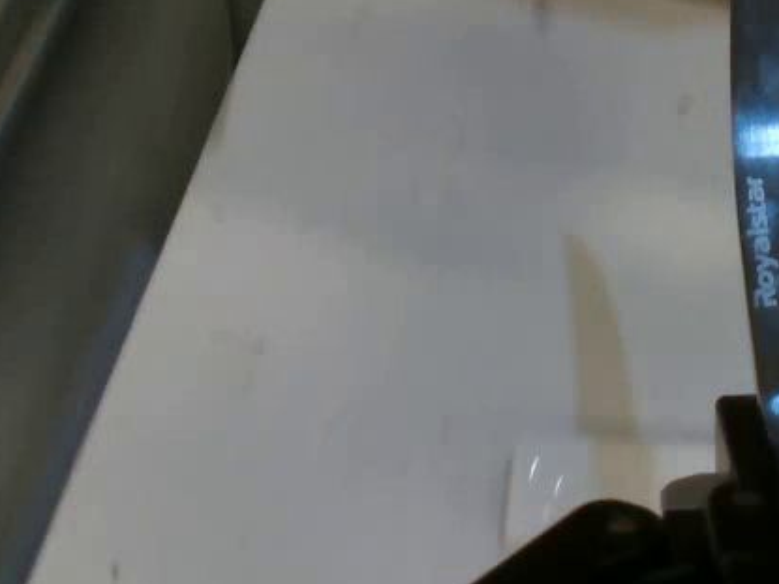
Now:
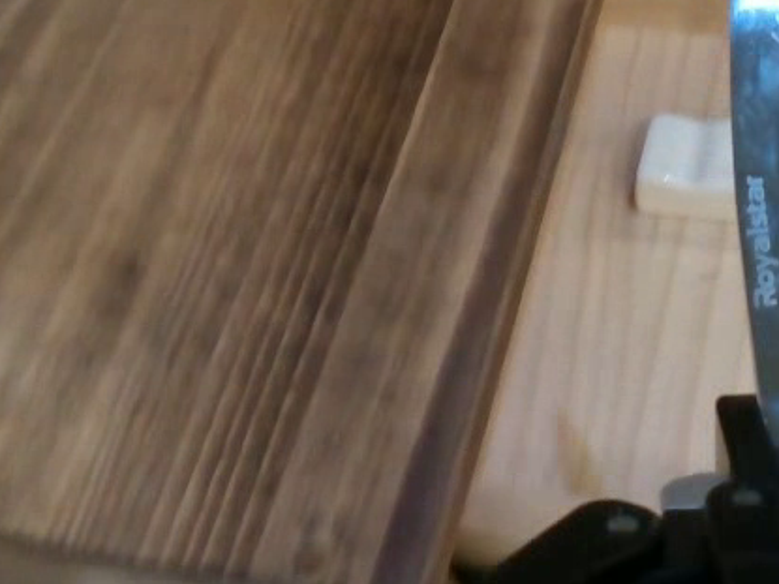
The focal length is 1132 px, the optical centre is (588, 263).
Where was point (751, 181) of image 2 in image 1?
moved
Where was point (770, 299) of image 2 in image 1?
moved
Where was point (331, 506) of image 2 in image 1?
out of view
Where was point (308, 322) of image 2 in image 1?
out of view
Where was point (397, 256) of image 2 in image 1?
out of view
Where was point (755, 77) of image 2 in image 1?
moved
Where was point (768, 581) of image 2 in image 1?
on the gripper
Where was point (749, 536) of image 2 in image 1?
on the gripper
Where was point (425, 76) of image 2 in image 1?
out of view
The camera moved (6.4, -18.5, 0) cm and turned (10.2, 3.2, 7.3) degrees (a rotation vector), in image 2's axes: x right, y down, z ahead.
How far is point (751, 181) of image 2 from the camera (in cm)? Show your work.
Match in image 1: it moved, so can't triangulate
Estimated depth ≈ 17.6 cm
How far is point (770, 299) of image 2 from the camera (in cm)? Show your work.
Match in image 1: it moved, so can't triangulate
Estimated depth ≈ 17.6 cm
